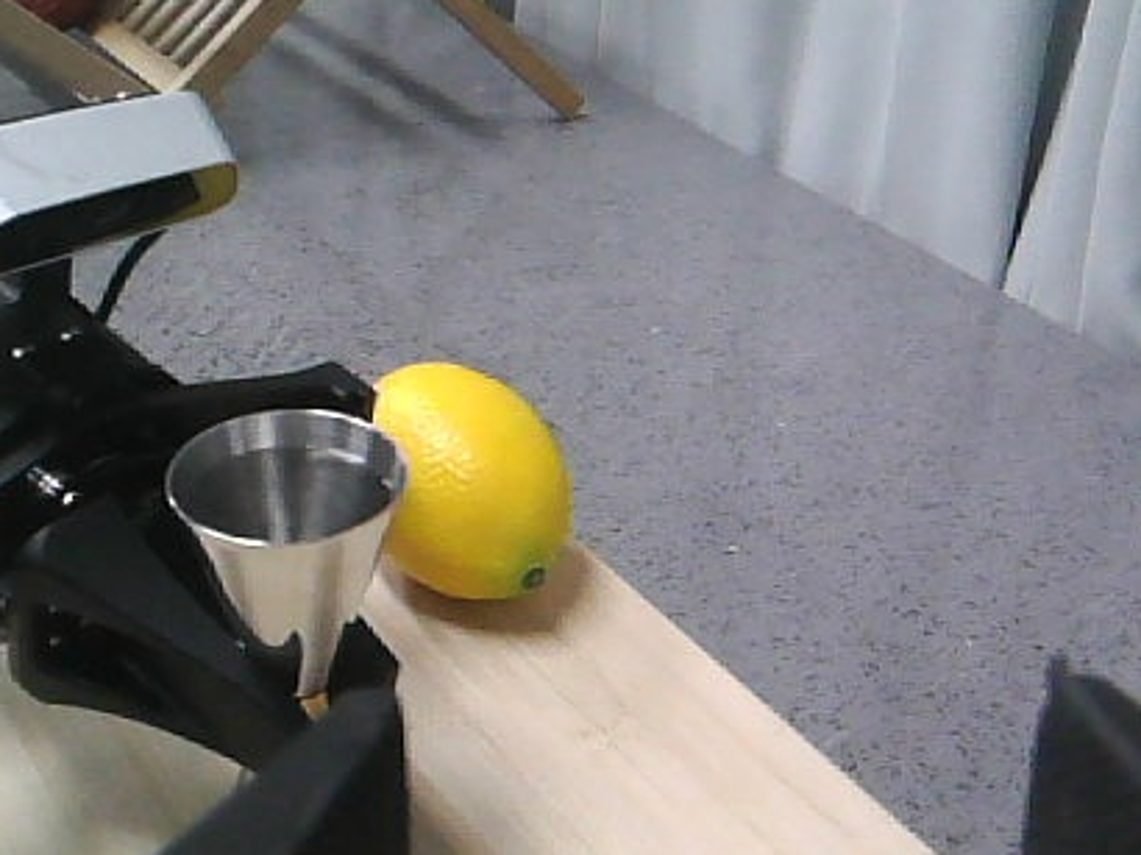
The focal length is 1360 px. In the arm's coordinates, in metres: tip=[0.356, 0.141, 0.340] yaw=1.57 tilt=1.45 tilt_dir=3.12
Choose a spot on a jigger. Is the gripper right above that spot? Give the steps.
Jigger: pixel (288, 494)
Spot straight below the gripper: below the picture
Offset right in the picture ~ -0.087 m
Offset up in the picture ~ 0.167 m
Picture right, in the arm's axes = (cos(yaw), sin(yaw)) = (cos(1.57), sin(1.57)) = (0.001, 1.000)
Picture up, in the arm's axes = (-sin(yaw), cos(yaw)) = (-1.000, 0.001)
Move = offset right * picture right + offset up * picture up = -0.087 * (0.001, 1.000) + 0.167 * (-1.000, 0.001) = (-0.167, -0.087) m
Target = tip + move = (0.356, 0.141) + (-0.167, -0.087) = (0.189, 0.054) m
Distance to move = sqrt((-0.167)**2 + (-0.087)**2) = 0.188 m
Lined up (within 0.02 m)? 0.188 >= 0.02, so no
